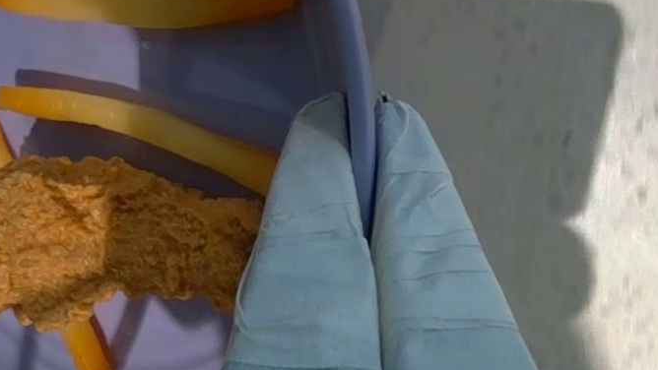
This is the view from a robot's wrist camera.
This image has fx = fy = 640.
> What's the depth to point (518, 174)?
The depth is 18.5 centimetres.
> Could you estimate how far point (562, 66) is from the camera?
The camera is 17.2 centimetres from point (562, 66).
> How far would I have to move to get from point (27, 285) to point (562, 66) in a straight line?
Close to 14.9 centimetres.
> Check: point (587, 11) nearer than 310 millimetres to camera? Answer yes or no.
yes
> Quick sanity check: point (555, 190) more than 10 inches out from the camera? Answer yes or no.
no
